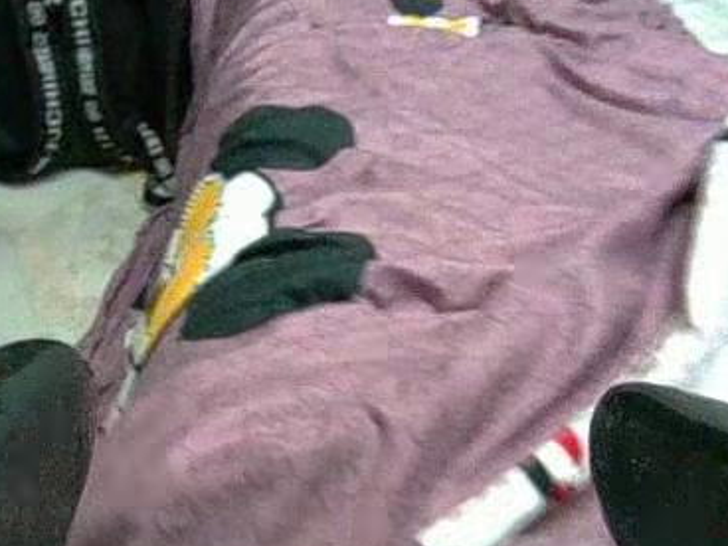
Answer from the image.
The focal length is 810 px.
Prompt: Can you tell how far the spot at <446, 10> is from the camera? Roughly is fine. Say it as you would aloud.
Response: Seventy-nine centimetres

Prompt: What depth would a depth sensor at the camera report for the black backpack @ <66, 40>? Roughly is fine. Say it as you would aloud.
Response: One hundred sixteen centimetres

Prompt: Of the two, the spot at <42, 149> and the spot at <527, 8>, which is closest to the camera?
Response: The spot at <527, 8>

